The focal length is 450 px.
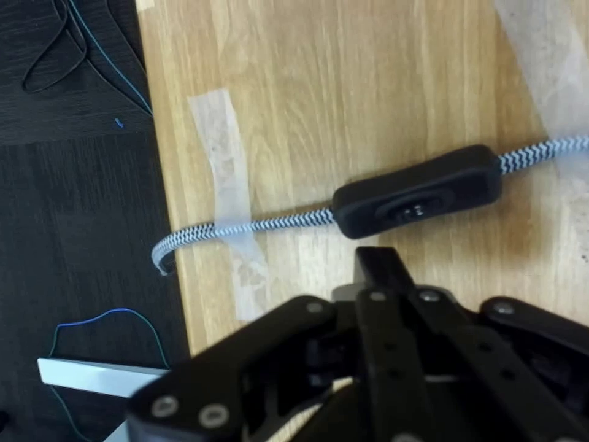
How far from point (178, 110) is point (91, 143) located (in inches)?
38.97

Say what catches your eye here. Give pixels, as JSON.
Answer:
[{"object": "power cord", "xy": [286, 222]}]

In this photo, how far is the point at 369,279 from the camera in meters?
0.141

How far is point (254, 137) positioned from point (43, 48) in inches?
43.25

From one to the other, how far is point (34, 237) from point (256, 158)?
1.230 m

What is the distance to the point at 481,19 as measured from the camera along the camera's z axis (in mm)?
151

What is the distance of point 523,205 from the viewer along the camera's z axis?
6.32 inches

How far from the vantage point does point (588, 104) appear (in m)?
0.146

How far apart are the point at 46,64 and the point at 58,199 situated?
1.060 ft

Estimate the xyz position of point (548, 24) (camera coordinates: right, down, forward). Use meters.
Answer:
(0.082, -0.064, 0.145)

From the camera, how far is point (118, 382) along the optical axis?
4.048ft

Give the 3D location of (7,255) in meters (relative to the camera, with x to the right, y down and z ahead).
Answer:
(-0.798, 0.097, 1.261)

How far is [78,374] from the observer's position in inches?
50.29

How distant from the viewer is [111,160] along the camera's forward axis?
42.00 inches

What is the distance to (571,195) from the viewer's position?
0.155 meters

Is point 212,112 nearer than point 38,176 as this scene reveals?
Yes

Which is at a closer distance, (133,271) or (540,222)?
(540,222)

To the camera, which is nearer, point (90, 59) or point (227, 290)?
point (227, 290)
